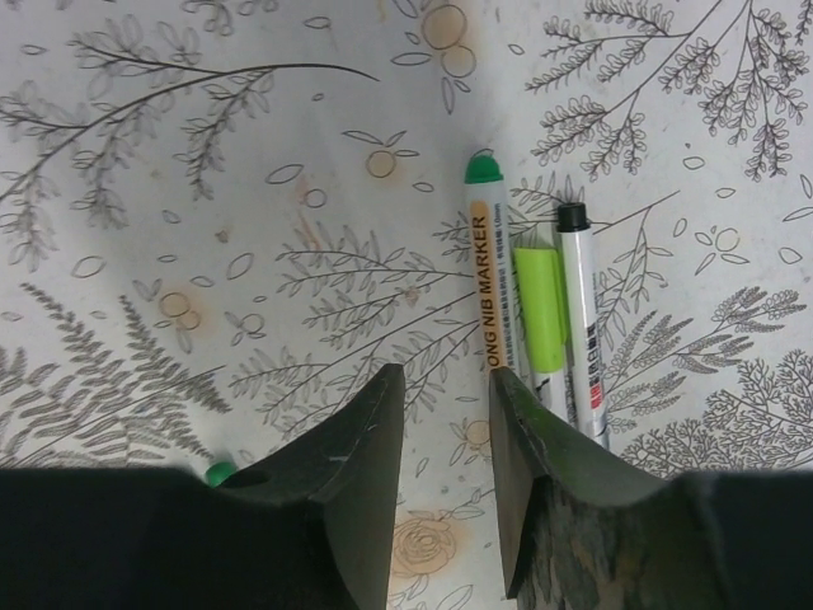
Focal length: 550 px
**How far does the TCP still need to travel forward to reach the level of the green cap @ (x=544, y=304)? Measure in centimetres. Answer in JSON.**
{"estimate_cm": 3.1}

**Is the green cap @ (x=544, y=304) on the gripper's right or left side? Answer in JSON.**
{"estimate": "right"}

